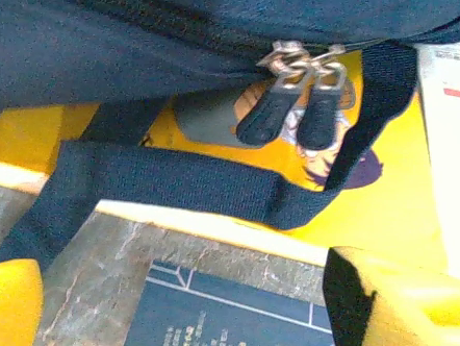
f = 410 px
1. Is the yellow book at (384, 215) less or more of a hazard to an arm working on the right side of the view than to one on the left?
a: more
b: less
a
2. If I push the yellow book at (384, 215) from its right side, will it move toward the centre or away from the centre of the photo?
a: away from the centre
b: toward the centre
b
